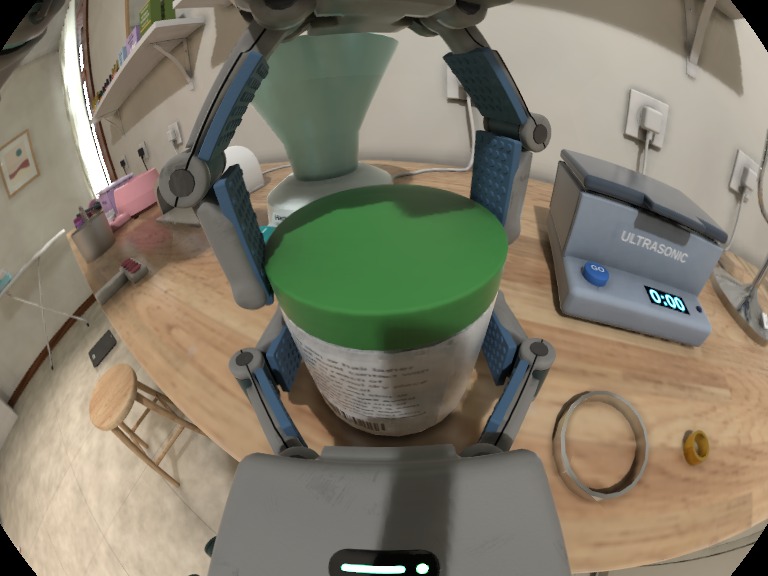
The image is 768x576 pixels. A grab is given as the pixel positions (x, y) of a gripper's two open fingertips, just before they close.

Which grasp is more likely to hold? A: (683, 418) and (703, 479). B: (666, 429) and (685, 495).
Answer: A

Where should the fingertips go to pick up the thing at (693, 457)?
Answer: [[684, 421], [700, 478]]

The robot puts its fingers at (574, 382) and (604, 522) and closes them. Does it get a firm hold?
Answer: Yes

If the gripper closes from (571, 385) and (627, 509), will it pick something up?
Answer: Yes

